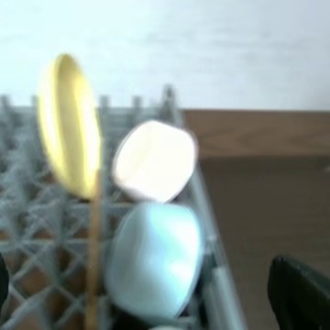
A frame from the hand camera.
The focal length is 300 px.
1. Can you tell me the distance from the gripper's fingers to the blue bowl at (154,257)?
Looks like 0.159 metres.
